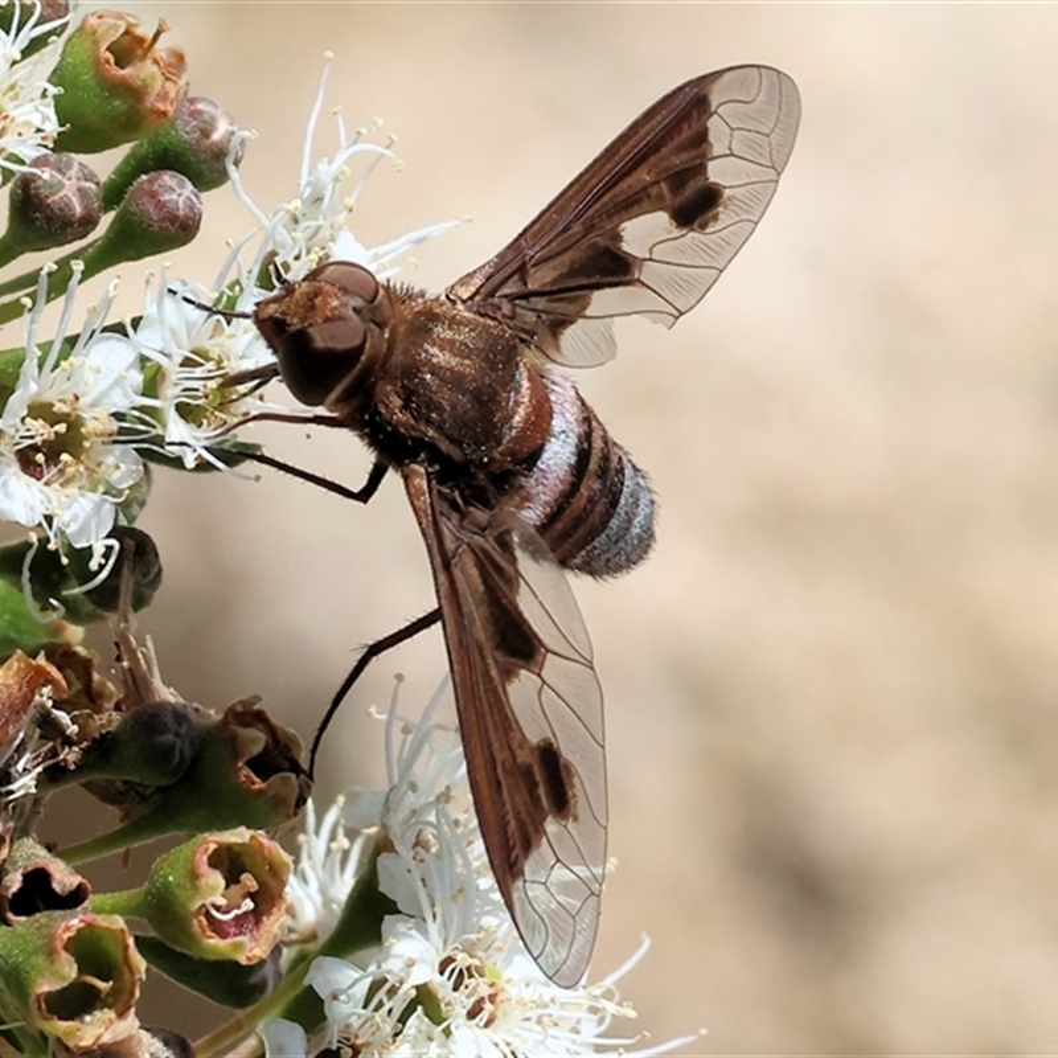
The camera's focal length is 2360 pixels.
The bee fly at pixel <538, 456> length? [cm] Looks like 2.0 cm.
